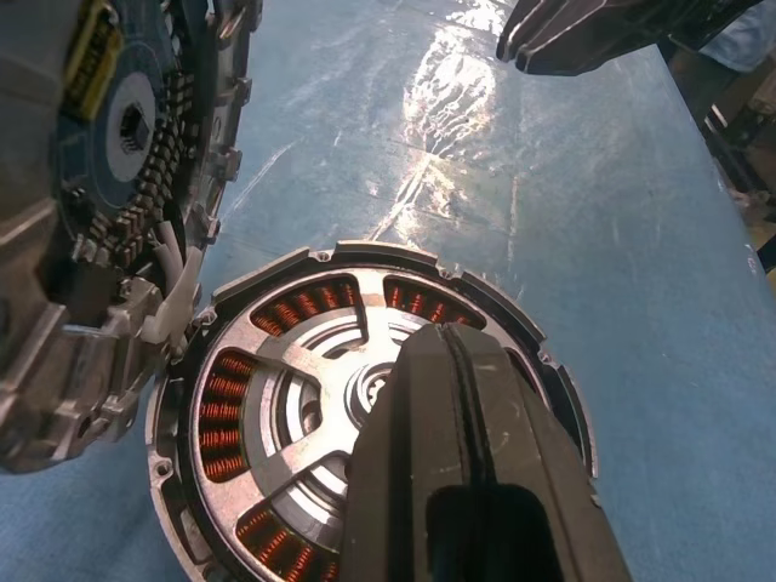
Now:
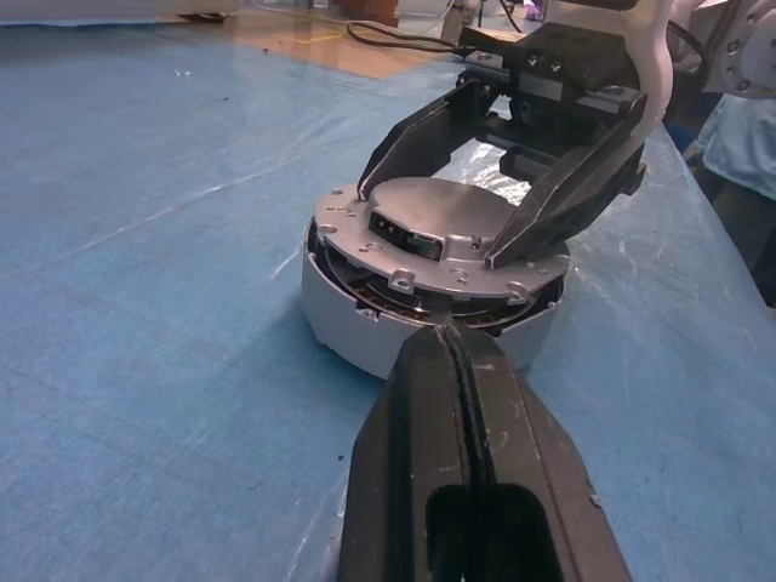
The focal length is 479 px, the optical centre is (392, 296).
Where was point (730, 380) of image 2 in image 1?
[758, 458]
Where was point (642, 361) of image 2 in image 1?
[657, 452]
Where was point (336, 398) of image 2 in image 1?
out of view
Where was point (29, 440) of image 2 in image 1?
out of view
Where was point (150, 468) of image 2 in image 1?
out of view
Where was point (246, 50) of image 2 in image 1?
out of view
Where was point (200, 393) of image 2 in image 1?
out of view
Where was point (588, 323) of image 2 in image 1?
[587, 389]
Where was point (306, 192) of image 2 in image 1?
hidden
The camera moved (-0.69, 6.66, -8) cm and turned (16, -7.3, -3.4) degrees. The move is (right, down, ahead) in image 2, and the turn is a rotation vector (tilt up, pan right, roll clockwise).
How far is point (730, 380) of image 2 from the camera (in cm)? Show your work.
Match in image 1: (758, 458)
Lens distortion: small
Without the rotation = (758, 458) rotated by (-16, 7.3, 3.4) degrees = (927, 696)
Disparity in y = 696 − 380 = 316 px
Pixels from centre = 696 − 296 = 400 px
Depth = (focal length × move down − pixels from centre × move ahead) / disparity = (479 × 6.66 − 400 × (-8)) / 316 = (3190.14 − (-3200)) / 316 = 6390.14 / 316 = 20.2 cm
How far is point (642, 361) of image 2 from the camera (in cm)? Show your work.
Match in image 1: (657, 452)
Lens distortion: small
Without the rotation = (657, 452) rotated by (-16, 7.3, 3.4) degrees = (780, 667)
Disparity in y = 667 − 361 = 306 px
Pixels from centre = 667 − 296 = 371 px
Depth = (focal length × move down − pixels from centre × move ahead) / disparity = (479 × 6.66 − 371 × (-8)) / 306 = (3190.14 − (-2968)) / 306 = 6158.14 / 306 = 20.1 cm
